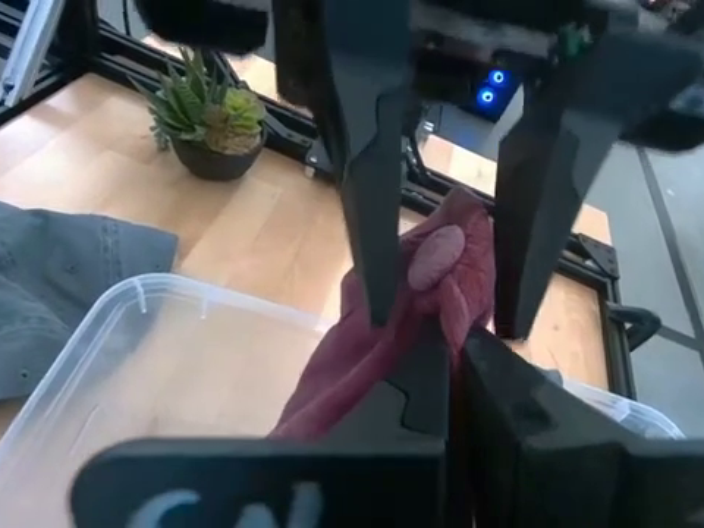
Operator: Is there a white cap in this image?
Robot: no
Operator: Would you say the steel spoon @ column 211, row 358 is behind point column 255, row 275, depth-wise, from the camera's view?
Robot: I can't answer that: there isn't a steel spoon in the photo.
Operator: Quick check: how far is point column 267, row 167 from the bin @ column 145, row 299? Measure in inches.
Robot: 13.1 inches
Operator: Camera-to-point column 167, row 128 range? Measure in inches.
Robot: Depth: 19.2 inches.
